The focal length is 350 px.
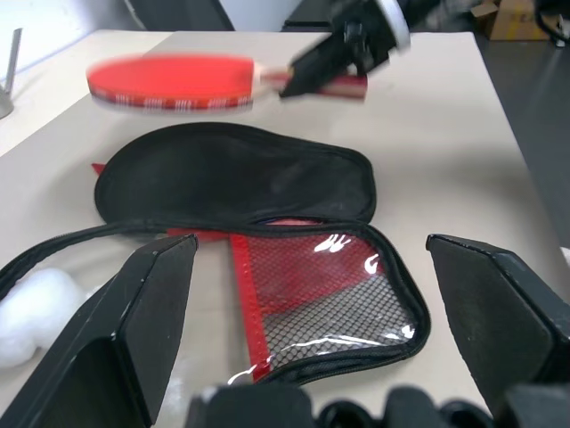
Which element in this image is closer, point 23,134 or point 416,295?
point 416,295

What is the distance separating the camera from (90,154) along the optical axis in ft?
1.349

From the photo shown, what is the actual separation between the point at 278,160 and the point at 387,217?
124 mm

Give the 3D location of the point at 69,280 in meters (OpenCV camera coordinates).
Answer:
(-0.147, 0.044, 0.237)

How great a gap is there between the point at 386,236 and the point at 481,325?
0.684 feet

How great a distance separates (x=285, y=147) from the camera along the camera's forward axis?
37.1cm

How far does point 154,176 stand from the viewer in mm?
348

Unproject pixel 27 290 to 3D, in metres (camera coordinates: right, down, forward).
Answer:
(-0.162, 0.046, 0.217)

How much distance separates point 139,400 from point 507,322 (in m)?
0.073

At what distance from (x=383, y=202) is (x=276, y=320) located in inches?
5.85

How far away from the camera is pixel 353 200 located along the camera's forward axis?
30.6 cm

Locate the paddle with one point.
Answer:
(170,80)

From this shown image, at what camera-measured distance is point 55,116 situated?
496mm

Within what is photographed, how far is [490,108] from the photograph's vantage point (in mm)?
417

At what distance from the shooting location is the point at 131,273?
2.80 inches

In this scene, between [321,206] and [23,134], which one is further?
[23,134]

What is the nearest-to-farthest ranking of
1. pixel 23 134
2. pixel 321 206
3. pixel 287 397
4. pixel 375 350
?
1. pixel 287 397
2. pixel 375 350
3. pixel 321 206
4. pixel 23 134

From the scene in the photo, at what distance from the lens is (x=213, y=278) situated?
26.6 centimetres
